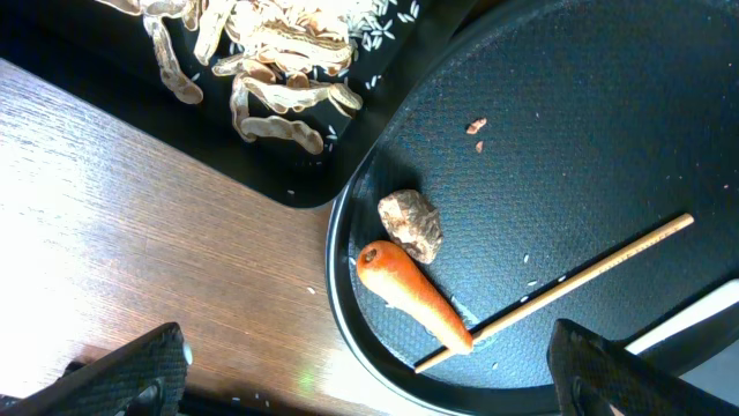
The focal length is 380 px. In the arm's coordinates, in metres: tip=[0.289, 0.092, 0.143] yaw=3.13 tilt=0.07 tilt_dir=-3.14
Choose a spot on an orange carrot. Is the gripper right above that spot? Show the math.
Orange carrot: at (390, 276)
Spot straight below the gripper: (355, 180)
Gap right in the picture: about 0.022 m
Gap up in the picture: about -0.075 m
Picture right, in the arm's axes = (cos(yaw), sin(yaw)) = (cos(3.13), sin(3.13)) = (-1.000, 0.012)
Picture up, in the arm's axes = (-sin(yaw), cos(yaw)) = (-0.012, -1.000)
Move = gap right * picture right + gap up * picture up = 0.022 * (-1.000, 0.012) + (-0.075) * (-0.012, -1.000) = (-0.021, 0.075) m
Target = tip + move = (0.289, 0.092) + (-0.021, 0.075) = (0.268, 0.167) m
Distance to move = sqrt((-0.021)^2 + 0.075^2) = 0.078 m
Lined up (within 0.02 m)? 0.078 >= 0.02, so no
